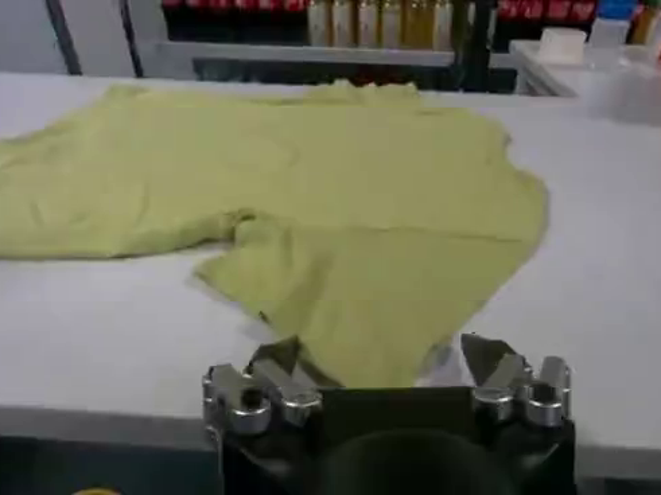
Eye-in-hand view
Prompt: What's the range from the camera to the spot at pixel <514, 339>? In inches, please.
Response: Looks like 9.4 inches.

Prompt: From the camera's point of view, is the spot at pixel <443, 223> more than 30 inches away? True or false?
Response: false

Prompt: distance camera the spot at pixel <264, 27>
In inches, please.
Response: Around 51.7 inches.

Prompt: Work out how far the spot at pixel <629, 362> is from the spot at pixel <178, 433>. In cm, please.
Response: I get 23.5 centimetres.

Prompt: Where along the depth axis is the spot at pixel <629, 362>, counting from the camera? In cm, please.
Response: 22.1 centimetres from the camera.

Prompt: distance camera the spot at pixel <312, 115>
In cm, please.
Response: That's 53.3 centimetres.

